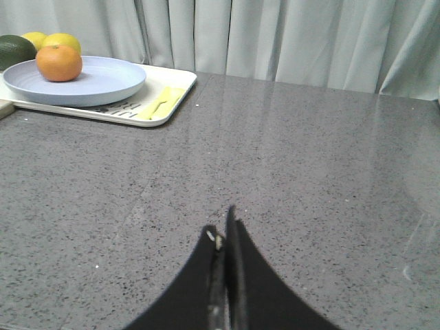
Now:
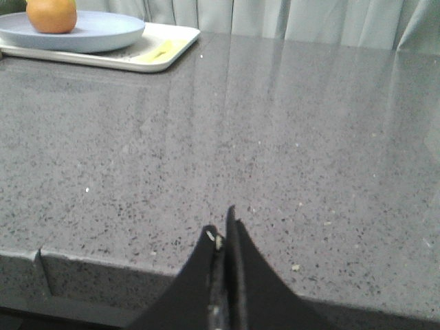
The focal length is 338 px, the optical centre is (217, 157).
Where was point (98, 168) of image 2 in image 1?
[105, 242]
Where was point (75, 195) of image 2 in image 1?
[87, 273]
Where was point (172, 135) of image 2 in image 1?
[169, 203]
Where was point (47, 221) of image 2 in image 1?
[64, 301]
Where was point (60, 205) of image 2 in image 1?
[74, 284]
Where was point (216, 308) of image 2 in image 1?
on the gripper
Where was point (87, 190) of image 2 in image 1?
[97, 267]
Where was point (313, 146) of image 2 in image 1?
[292, 214]
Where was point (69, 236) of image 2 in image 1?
[83, 317]
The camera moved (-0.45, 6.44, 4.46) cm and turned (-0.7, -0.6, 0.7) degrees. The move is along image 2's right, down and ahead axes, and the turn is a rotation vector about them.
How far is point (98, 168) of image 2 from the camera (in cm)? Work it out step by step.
Same point in image 1: (105, 242)
Lens distortion: small
With the camera's turn undone = (105, 242) rotated by (0.7, 0.6, -0.7) degrees = (110, 239)
Parallax in y = 239 - 168 = 71 px
Pixels from centre = 239 - 157 = 82 px
Depth = (focal length * move down - pixels from centre * move ahead) / parallax = (338 * 6.44 - 82 * 4.46) / 71 = (2176.72 - 365.72) / 71 = 1811 / 71 = 25.5 cm
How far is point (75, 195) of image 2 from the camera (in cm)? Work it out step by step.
Same point in image 1: (87, 273)
Lens distortion: small
With the camera's turn undone = (87, 273) rotated by (0.7, 0.6, -0.7) degrees = (93, 270)
Parallax in y = 270 - 195 = 75 px
Pixels from centre = 270 - 157 = 113 px
Depth = (focal length * move down - pixels from centre * move ahead) / parallax = (338 * 6.44 - 113 * 4.46) / 75 = (2176.72 - 503.98) / 75 = 1672.74 / 75 = 22.3 cm
